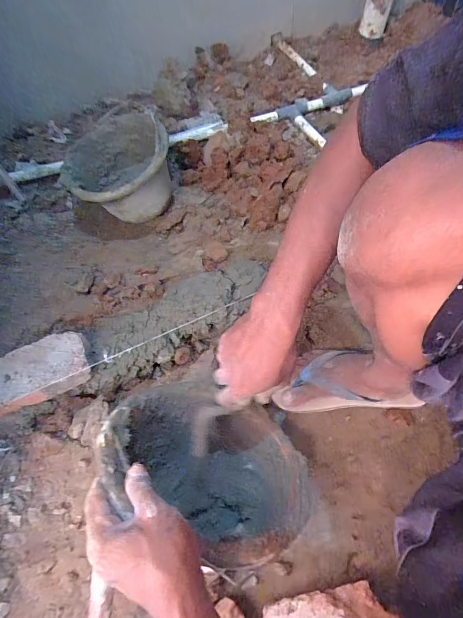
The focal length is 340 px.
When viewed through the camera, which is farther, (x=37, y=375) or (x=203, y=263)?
(x=203, y=263)

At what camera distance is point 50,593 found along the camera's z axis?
0.503 metres

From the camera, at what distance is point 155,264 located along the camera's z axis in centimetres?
79.3

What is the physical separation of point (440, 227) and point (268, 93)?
3.940 feet

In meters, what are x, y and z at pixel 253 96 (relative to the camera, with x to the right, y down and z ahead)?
(0.075, -0.711, 1.150)

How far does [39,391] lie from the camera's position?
607mm

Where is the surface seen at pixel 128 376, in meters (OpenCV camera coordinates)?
(-0.203, 0.133, 0.674)

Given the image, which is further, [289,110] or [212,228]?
[289,110]

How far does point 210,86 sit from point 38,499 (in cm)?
121.3

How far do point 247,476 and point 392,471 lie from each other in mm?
234

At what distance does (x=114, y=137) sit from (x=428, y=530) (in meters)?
0.962

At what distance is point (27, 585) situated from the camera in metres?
0.506

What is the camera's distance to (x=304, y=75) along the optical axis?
1177 mm

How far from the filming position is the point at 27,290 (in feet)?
2.511

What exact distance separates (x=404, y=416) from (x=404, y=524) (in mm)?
246

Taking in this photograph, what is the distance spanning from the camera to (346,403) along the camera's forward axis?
56.7 centimetres

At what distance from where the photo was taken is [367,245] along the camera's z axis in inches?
8.76

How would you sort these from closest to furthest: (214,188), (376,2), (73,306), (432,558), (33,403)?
1. (432,558)
2. (33,403)
3. (73,306)
4. (214,188)
5. (376,2)

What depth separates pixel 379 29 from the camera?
4.332 feet

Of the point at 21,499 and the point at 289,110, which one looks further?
the point at 289,110

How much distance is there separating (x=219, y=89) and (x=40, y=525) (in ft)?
4.123

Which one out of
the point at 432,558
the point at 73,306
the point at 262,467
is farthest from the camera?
the point at 73,306

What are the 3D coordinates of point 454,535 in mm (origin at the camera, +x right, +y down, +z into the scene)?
(199, 202, 307)
